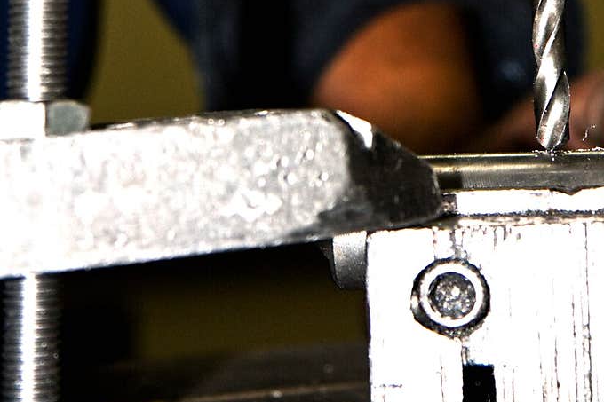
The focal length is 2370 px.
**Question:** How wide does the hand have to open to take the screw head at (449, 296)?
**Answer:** 18 mm

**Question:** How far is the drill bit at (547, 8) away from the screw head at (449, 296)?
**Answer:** 91 mm

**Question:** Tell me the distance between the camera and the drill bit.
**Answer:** 616 mm

